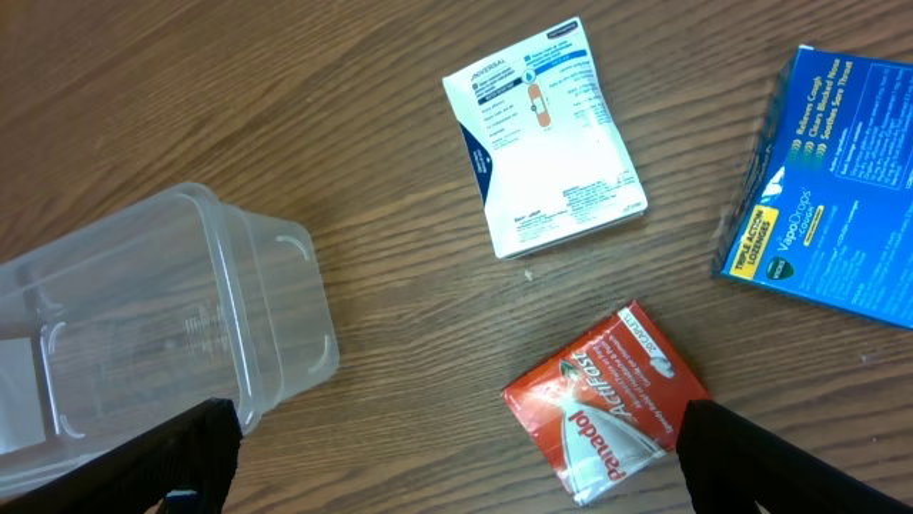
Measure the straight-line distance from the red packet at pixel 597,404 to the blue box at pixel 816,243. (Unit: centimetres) Approx. 12.5 centimetres.
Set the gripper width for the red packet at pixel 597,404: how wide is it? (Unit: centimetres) Approx. 8.4 centimetres.
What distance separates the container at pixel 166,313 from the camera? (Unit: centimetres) Approx. 36.8 centimetres.
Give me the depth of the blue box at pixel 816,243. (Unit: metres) Approx. 0.207 metres.
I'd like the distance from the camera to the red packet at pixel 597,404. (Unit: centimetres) Approx. 23.5 centimetres.
